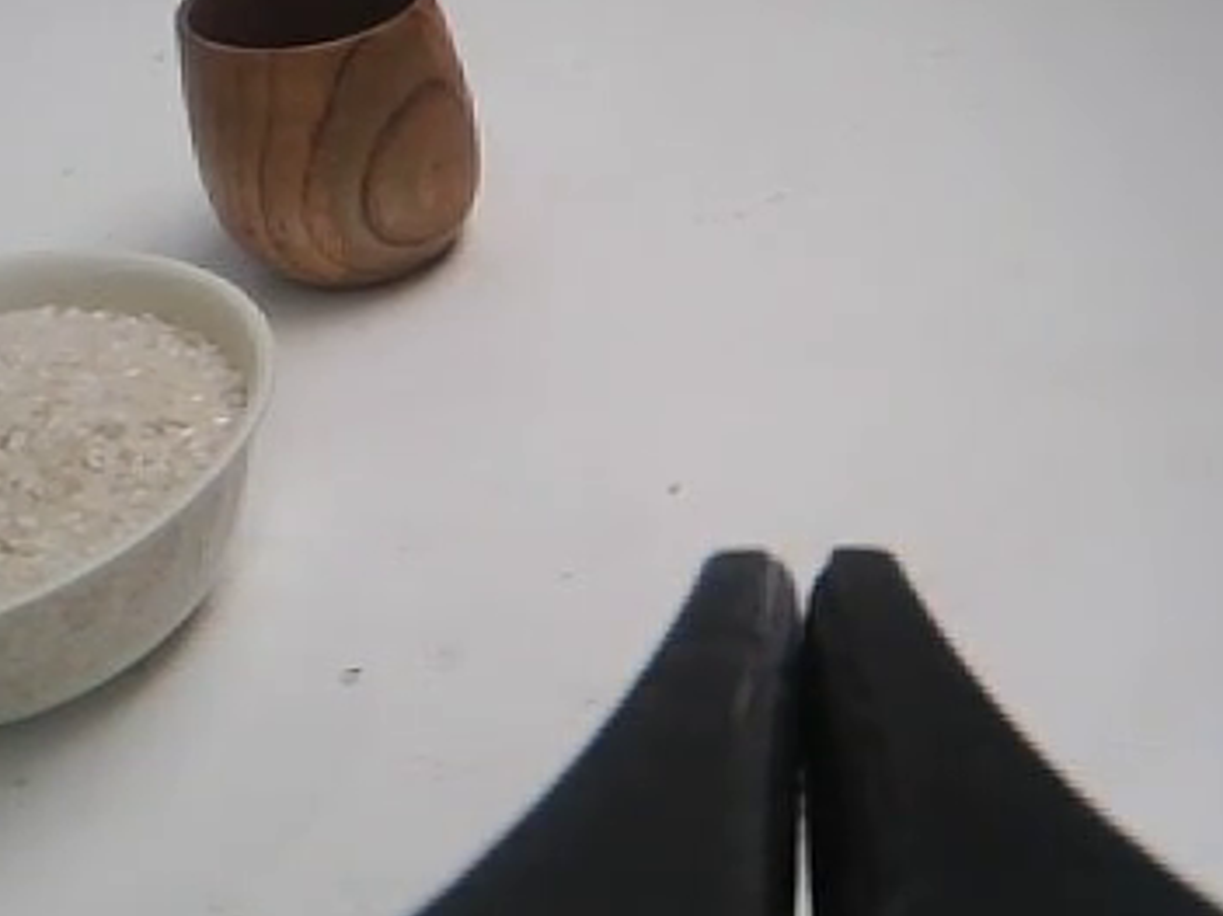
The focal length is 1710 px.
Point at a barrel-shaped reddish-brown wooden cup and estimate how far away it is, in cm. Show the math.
Position in the image: (329, 113)
Endpoints: (198, 150), (469, 87)
Size in the image = √((469 − 198)² + (150 − 87)²) = 278 px
Physical size ≈ 7.4 cm
Depth = focal length × physical size / size in the image = 1710 × 7.4 / 278 = 45.5 cm
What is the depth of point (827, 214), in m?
0.507
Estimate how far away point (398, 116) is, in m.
0.459
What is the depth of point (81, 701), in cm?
35.3
